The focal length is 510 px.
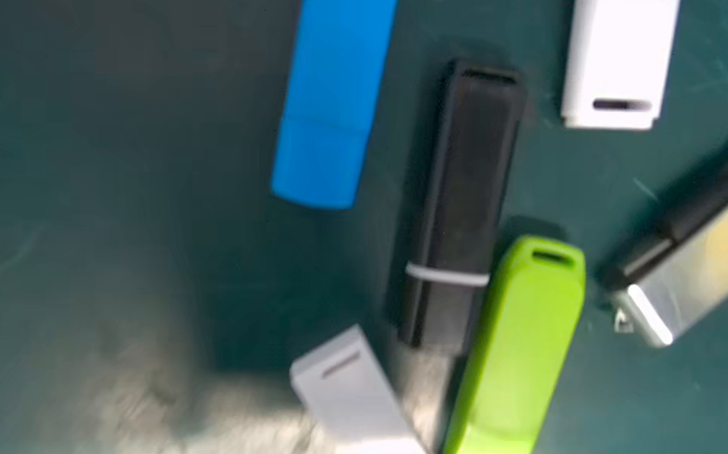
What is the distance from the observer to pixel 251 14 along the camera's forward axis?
100 mm

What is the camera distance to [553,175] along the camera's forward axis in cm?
11.7

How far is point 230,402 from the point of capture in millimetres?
118

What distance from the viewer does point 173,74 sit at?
0.100 meters

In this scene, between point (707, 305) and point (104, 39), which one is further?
point (707, 305)

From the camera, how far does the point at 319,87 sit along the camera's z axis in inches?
3.89

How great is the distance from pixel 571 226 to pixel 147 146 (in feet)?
0.308

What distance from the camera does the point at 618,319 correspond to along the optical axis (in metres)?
0.127

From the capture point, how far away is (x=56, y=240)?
0.103 m

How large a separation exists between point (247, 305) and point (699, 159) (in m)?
0.106

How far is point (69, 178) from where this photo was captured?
101 millimetres

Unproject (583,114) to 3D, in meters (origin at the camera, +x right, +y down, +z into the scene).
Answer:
(0.045, -0.022, 0.109)

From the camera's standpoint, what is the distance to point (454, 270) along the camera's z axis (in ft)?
0.362

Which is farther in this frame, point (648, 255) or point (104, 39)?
point (648, 255)

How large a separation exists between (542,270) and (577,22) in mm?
48

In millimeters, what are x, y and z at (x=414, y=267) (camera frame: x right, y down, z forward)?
(10, 8, 110)

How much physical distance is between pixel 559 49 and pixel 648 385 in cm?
8.1

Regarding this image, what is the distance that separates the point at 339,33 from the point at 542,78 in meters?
0.045

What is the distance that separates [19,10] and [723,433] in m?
0.188

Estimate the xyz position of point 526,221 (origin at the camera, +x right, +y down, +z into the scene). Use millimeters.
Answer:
(36, -1, 119)
